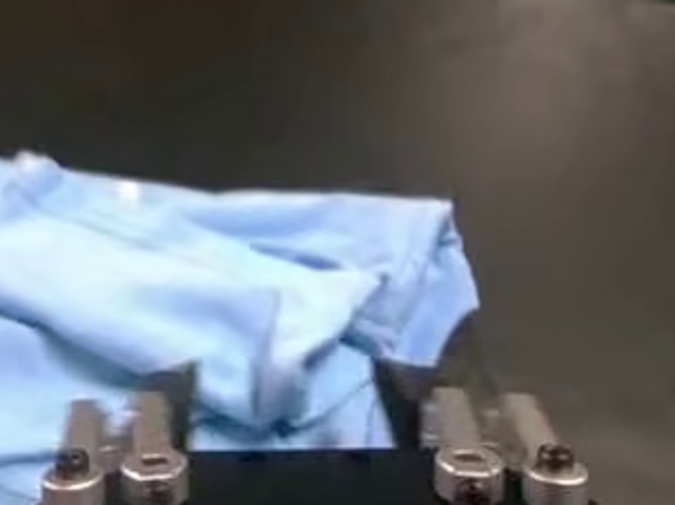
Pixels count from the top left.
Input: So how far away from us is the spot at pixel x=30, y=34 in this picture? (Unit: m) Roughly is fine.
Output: 0.44 metres, roughly.
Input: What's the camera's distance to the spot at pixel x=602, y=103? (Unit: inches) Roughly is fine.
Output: Estimated at 18 inches.
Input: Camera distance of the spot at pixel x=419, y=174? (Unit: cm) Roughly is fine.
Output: Its depth is about 39 centimetres.
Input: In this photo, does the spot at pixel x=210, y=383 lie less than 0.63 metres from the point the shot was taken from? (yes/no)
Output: yes
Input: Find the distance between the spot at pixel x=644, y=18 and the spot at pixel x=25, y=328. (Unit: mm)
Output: roughly 468 millimetres
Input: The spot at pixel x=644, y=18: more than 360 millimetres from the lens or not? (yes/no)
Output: yes
